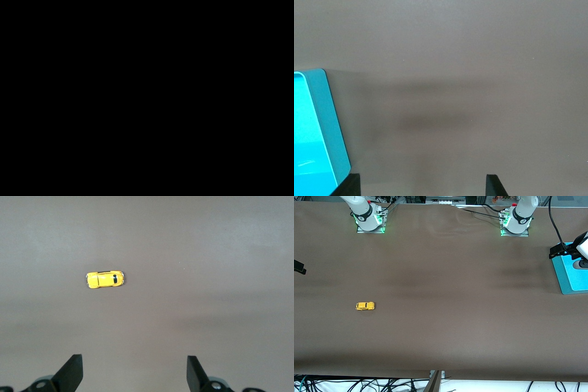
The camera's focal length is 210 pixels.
left or right for the teal tray @ column 326, row 123
Tell me briefly.
The answer is left.
Teleop check — nudging the hand 0.2 m forward, would it still be short of the teal tray @ column 326, row 123? Write 1 for yes and 0 for no.
1
